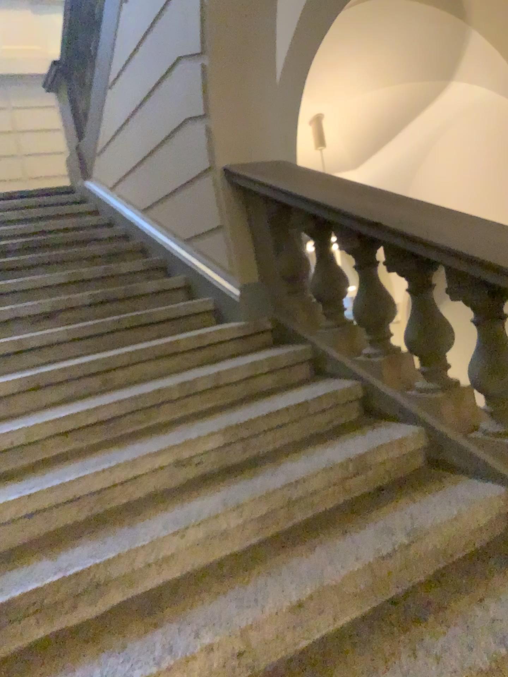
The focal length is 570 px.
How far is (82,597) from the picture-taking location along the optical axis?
152 centimetres

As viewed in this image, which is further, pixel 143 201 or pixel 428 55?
pixel 428 55

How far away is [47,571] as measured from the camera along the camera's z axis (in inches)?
59.4

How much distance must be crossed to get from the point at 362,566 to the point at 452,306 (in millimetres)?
895

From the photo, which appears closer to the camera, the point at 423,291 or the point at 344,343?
the point at 423,291

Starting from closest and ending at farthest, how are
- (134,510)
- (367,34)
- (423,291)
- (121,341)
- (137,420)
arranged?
(134,510) → (423,291) → (137,420) → (121,341) → (367,34)

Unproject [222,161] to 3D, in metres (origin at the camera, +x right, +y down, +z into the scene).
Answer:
(-0.16, -0.87, 2.90)

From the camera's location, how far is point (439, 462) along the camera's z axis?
2088 millimetres

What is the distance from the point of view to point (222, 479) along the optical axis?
2.01 meters

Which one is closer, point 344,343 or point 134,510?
point 134,510

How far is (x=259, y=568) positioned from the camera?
1.62 metres

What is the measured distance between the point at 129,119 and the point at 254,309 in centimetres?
171

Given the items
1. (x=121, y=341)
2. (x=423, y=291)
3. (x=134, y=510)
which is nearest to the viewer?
(x=134, y=510)

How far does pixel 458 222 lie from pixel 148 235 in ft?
7.58

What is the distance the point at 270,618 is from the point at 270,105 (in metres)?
2.47

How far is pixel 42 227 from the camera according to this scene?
4.21 metres

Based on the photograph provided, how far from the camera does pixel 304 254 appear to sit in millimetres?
2674

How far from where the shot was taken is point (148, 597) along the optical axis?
62.4 inches

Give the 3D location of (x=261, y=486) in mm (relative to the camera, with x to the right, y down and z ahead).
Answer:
(29, 498, 1821)

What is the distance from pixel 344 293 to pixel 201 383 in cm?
75

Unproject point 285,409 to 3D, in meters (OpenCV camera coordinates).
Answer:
(0.13, 0.31, 2.22)

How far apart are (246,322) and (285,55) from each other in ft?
4.72

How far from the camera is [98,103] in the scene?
14.2 feet
